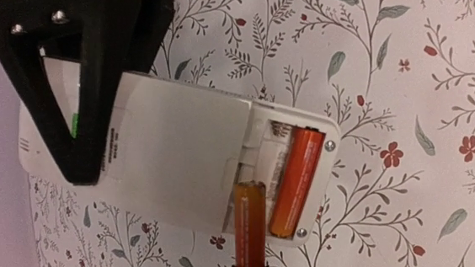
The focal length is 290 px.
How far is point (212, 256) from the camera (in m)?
0.255
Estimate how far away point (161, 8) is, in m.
0.109
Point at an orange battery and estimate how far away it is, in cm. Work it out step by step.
Position in the image: (306, 145)
Opposite edges: (282, 180), (309, 187)
Size in the image = sqrt((309 - 282)^2 + (187 - 180)^2) = 28 px
Real size: about 1.0 cm
Depth = focal length * real size / size in the image = 290 * 1.0 / 28 = 10.4 cm
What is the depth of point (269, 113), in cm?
9.9
